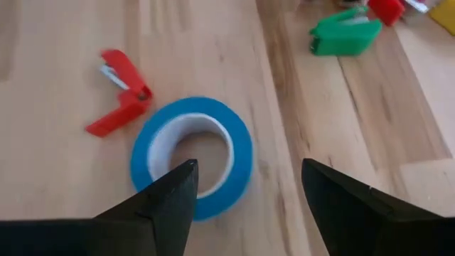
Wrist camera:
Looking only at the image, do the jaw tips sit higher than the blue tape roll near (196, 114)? no
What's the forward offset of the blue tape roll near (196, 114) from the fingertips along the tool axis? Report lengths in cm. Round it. about 2 centimetres
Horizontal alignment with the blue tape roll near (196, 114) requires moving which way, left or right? left
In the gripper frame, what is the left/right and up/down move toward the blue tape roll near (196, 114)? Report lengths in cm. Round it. left: 3 centimetres / up: 2 centimetres
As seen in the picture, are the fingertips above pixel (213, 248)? yes
